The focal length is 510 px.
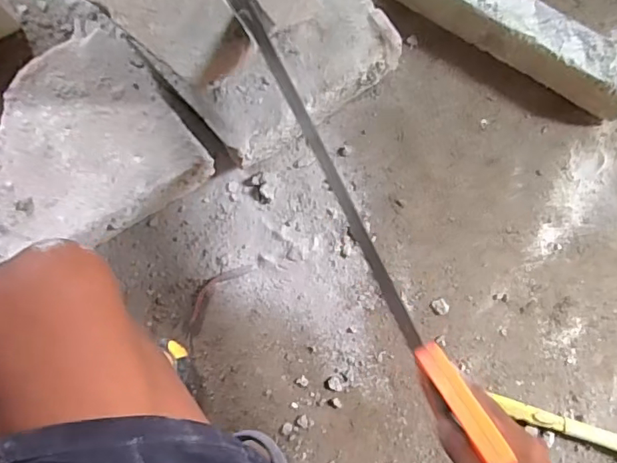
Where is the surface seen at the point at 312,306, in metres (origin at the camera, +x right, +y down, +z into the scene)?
(0.007, 0.100, 0.669)

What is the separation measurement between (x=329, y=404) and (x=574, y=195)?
0.444 m

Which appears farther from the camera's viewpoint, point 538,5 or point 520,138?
point 520,138

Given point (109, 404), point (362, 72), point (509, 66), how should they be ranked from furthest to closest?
point (509, 66) → point (362, 72) → point (109, 404)

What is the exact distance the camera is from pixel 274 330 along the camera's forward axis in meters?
0.667

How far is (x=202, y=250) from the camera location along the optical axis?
0.686 meters

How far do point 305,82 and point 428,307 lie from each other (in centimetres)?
32.4

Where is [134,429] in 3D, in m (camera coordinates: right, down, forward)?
(-0.116, 0.136, 0.355)

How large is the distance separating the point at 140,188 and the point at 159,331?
7.40 inches

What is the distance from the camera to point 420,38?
28.32 inches

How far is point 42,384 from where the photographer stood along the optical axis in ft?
1.115

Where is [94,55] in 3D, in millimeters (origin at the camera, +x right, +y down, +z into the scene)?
(-243, -200, 650)

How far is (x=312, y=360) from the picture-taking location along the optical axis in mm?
657

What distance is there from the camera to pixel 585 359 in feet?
2.107

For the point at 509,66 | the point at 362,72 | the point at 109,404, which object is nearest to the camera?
the point at 109,404

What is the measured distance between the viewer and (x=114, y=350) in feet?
1.209

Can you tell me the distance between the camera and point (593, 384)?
0.637 meters

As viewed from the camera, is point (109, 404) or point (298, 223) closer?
point (109, 404)

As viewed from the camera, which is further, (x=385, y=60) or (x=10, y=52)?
(x=10, y=52)

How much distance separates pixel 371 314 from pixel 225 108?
0.311 metres

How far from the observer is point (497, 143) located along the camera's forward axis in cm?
69.4

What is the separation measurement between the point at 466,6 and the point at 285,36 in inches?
9.13

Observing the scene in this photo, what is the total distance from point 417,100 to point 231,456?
1.692 feet
